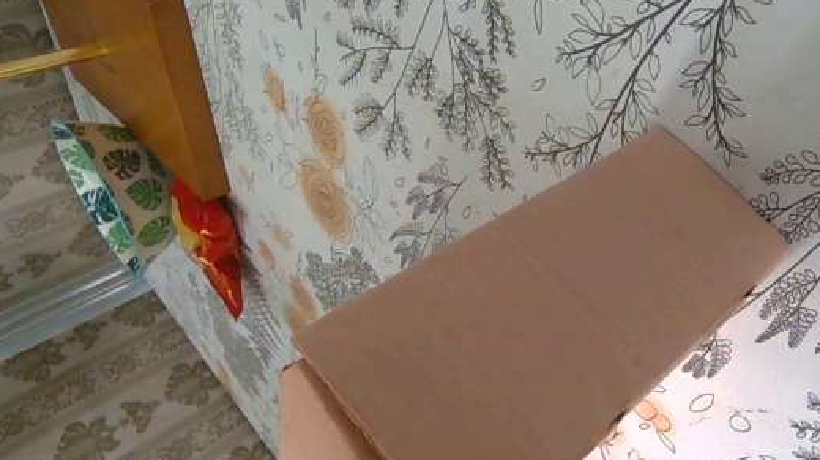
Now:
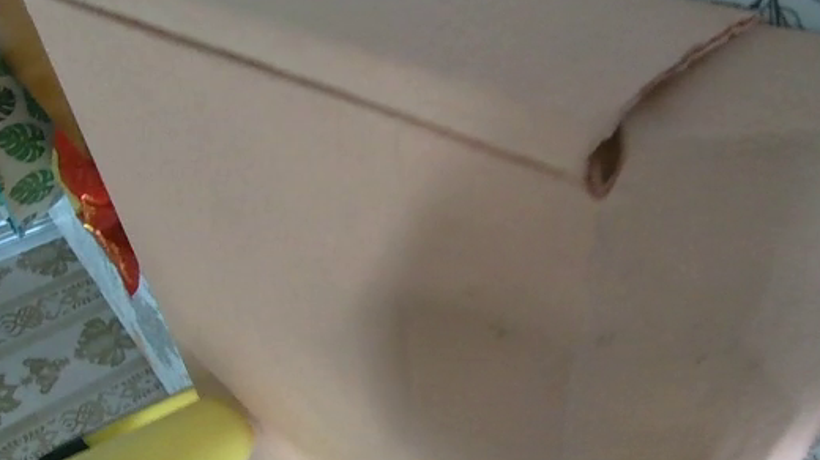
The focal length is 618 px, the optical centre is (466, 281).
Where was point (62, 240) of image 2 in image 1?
[151, 293]
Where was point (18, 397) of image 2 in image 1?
[117, 437]
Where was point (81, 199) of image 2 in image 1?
[200, 234]
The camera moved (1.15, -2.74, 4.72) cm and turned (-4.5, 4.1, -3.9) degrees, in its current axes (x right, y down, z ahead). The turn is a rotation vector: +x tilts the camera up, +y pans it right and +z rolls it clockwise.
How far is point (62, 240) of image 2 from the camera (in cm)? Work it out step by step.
In image 1: (151, 293)
Lens distortion: small
Corrected for the turn = (151, 293) rotated by (4.5, -4.1, 3.9) degrees = (94, 220)
Disparity in x = 94 - 62 = 32 px
Pixels from centre = 94 - 466 = -372 px
Depth = (focal length * move right - pixels from centre * move ahead) / disparity = (618 * 1.15 - (-372) * 4.72) / 32 = (710.7 - (-1755.84)) / 32 = 2466.54 / 32 = 77.1 cm
